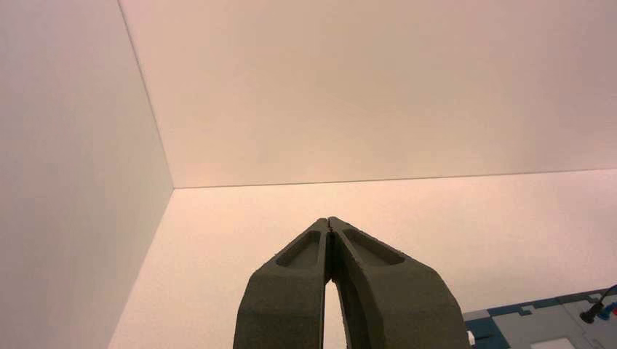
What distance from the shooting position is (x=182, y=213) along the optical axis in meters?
0.59

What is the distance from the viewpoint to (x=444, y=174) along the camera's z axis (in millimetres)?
691

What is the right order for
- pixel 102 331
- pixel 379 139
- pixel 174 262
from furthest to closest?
pixel 379 139
pixel 174 262
pixel 102 331

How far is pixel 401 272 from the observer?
0.273 feet

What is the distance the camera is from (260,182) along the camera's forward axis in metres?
0.65

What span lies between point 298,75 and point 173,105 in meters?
0.23

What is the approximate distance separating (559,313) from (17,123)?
0.63 m

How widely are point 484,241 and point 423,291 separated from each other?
54.1 centimetres

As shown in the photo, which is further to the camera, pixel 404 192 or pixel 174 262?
pixel 404 192

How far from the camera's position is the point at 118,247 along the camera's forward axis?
0.43 m

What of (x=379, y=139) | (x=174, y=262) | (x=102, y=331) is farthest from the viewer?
(x=379, y=139)

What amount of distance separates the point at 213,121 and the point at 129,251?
262 mm

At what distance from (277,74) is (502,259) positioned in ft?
1.57

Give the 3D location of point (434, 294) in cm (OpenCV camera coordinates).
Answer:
(3.0, 2.7, 7.3)

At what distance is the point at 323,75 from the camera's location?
0.55 meters

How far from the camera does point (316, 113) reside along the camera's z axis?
588 millimetres

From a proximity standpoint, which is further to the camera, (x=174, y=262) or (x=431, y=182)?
(x=431, y=182)

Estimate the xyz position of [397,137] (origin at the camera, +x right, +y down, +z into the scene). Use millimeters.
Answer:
(180, -79, 630)

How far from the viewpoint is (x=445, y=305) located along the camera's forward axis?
0.231ft

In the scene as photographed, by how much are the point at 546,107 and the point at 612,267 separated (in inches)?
11.98

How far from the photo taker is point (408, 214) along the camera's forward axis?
0.59 metres

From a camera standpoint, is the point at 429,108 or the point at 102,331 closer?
the point at 102,331

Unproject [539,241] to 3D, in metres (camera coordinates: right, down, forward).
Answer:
(0.396, 0.111, 0.533)
